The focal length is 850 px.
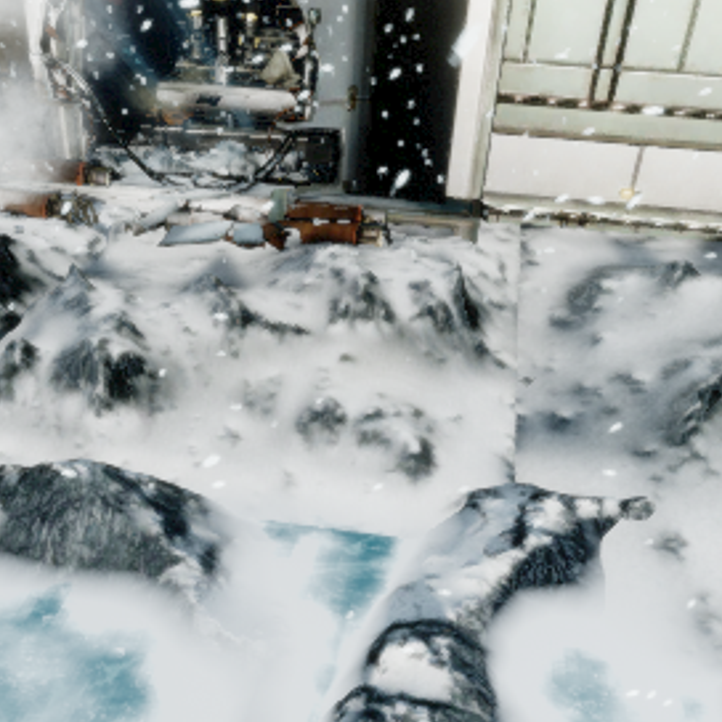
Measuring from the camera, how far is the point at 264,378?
323 inches

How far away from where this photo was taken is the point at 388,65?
11357 mm

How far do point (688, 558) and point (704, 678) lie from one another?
1.16 metres

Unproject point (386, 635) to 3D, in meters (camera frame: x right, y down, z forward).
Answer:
(0.18, 1.92, 5.66)

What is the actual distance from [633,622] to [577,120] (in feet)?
22.4

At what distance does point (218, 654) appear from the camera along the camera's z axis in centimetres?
569

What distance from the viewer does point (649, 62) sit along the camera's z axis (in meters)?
10.9

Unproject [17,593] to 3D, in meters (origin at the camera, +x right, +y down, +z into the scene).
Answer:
(-2.64, 1.78, 6.18)

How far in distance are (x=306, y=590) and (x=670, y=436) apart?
364 cm

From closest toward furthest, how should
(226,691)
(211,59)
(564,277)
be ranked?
(226,691), (564,277), (211,59)

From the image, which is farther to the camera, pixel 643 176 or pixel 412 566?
pixel 643 176

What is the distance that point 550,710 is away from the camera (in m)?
5.60

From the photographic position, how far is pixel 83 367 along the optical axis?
786cm

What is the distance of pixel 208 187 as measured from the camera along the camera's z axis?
11.6m

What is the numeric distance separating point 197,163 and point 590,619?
860cm

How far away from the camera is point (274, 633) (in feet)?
19.4

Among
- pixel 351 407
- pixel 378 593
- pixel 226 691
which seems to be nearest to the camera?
pixel 226 691

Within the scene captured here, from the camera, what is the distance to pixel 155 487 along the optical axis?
22.8ft

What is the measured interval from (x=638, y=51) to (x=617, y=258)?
2251mm

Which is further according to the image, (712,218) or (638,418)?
(712,218)

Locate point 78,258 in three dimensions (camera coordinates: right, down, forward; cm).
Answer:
(-330, -110, 1023)

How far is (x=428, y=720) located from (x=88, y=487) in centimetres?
322

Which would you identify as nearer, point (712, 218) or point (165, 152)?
point (712, 218)
